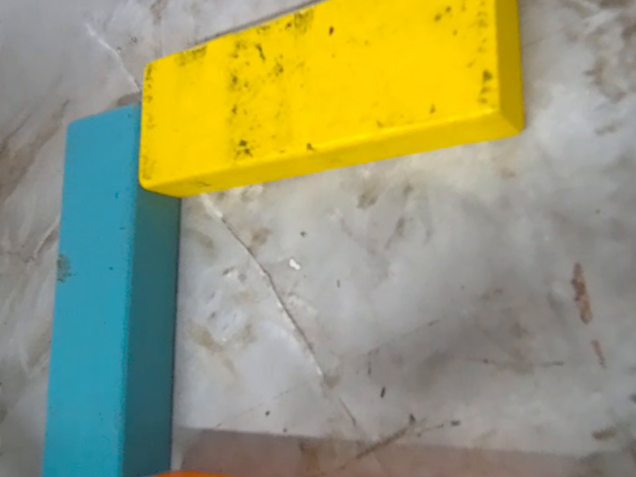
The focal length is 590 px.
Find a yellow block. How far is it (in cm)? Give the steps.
Position in the image: (390, 72)
Opposite edges: (313, 6), (342, 165)
Size in the image = √((342 − 313)² + (165 − 6)²) = 162 px
True size ≈ 3.1 cm
Depth = focal length × true size / size in the image = 590 × 3.1 / 162 = 11.3 cm
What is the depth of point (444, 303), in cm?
11.4
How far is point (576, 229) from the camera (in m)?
0.103
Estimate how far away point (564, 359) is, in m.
0.102
